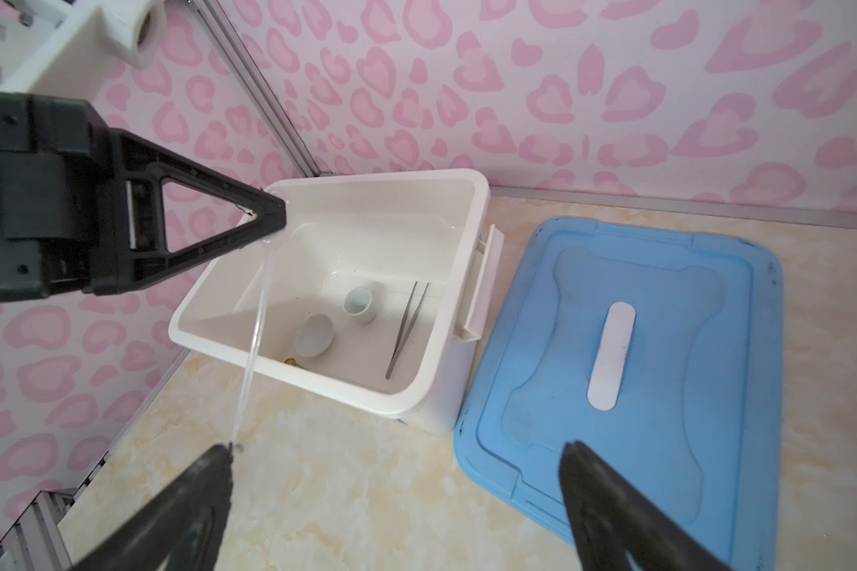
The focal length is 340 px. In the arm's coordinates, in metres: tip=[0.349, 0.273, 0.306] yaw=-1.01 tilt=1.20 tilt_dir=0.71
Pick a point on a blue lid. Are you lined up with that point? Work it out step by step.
Blue lid: at (674, 331)
Spot straight below the gripper: (515, 540)
Gap right in the picture ≈ 0.192 m
Gap up in the picture ≈ 0.149 m
Picture right, in the arm's axes = (cos(yaw), sin(yaw)) = (cos(-1.01), sin(-1.01)) = (0.532, -0.847)
Picture up, in the arm's axes = (-sin(yaw), cos(yaw)) = (0.847, 0.532)
Move = gap right × picture right + gap up × picture up = 0.192 × (0.532, -0.847) + 0.149 × (0.847, 0.532) = (0.228, -0.083) m
Goal = tip + move = (0.349, 0.273) + (0.228, -0.083) = (0.577, 0.190) m
Distance to move = √(0.228² + (-0.083)²) = 0.243 m
Lined up (within 0.02 m)? 0.243 ≥ 0.02, so no
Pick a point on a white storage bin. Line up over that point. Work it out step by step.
White storage bin: at (374, 182)
Spot straight below the gripper: (515, 540)
Gap right in the picture ≈ -0.067 m
Gap up in the picture ≈ 0.308 m
Picture right, in the arm's axes = (cos(yaw), sin(yaw)) = (cos(-1.01), sin(-1.01)) = (0.532, -0.847)
Picture up, in the arm's axes = (-sin(yaw), cos(yaw)) = (0.847, 0.532)
Move = gap right × picture right + gap up × picture up = -0.067 × (0.532, -0.847) + 0.308 × (0.847, 0.532) = (0.225, 0.221) m
Goal = tip + move = (0.349, 0.273) + (0.225, 0.221) = (0.574, 0.494) m
Distance to move = √(0.225² + 0.221²) = 0.315 m
Lined up to begin with (within 0.02 m)? 0.315 ≥ 0.02, so no
